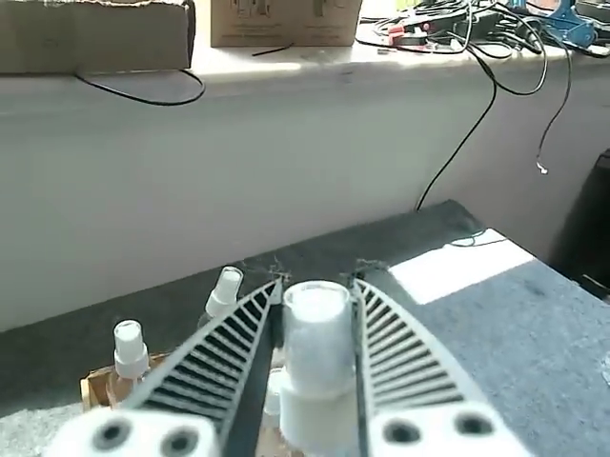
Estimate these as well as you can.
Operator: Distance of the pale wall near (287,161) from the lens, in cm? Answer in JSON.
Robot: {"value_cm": 53.3}
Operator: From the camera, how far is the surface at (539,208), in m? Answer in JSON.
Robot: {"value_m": 1.004}
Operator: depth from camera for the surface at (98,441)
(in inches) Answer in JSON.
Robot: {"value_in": 2.7}
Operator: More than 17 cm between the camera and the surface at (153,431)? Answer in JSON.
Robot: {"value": false}
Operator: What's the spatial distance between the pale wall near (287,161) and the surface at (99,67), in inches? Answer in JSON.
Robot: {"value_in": 9.9}
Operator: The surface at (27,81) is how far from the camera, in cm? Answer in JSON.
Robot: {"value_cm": 31.5}
